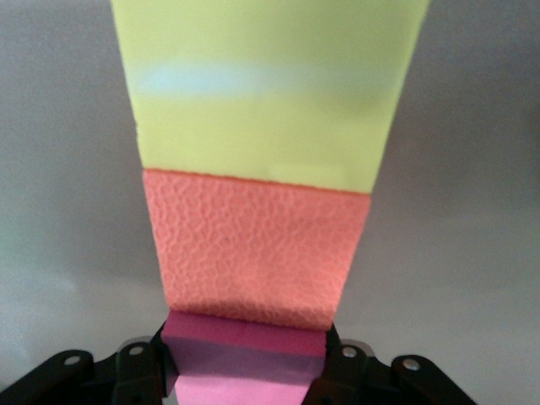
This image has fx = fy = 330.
> Could you tell me whether the orange block at <257, 253> would fit into a gap 2.9 centimetres wide? (Y/N)
N
> From this vantage point, how far off is the orange block at <257, 253>? A rough figure will do.
10 centimetres
> What's the depth of the red block at <245, 339> in this frame? A rough figure will do.
11 centimetres
